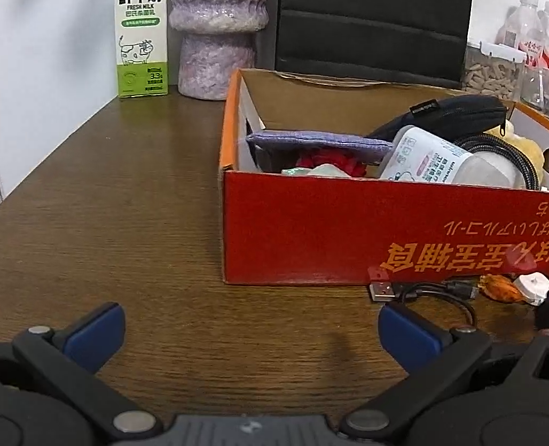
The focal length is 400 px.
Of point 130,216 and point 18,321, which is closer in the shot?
point 18,321

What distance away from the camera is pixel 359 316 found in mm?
210

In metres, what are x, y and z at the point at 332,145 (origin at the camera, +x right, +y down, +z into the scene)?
(0.038, -0.051, 0.259)

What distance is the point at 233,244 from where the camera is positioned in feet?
0.672

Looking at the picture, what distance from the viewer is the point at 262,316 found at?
20.7cm

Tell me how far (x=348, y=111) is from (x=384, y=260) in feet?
0.752

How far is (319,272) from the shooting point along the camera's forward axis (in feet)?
0.717

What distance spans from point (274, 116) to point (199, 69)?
0.169m

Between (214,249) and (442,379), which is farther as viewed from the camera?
(214,249)

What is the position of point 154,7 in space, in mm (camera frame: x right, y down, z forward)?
(-159, -290, 463)

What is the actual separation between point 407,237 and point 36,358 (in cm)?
18.3

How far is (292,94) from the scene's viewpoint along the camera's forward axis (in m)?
0.387

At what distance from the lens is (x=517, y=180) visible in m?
0.288

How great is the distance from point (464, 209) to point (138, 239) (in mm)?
200

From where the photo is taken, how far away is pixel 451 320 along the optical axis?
0.208 meters

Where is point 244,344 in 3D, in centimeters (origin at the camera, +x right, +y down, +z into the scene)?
(-1.4, 6.0, 18.9)

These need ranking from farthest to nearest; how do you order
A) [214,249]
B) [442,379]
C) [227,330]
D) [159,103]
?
1. [159,103]
2. [214,249]
3. [227,330]
4. [442,379]

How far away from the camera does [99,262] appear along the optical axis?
0.755ft

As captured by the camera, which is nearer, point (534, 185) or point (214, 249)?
point (214, 249)

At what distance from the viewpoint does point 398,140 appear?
0.272 m

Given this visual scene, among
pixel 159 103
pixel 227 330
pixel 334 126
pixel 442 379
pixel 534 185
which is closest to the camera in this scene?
pixel 442 379

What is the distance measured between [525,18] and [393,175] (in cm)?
49.3

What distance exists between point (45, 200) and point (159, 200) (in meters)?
0.098
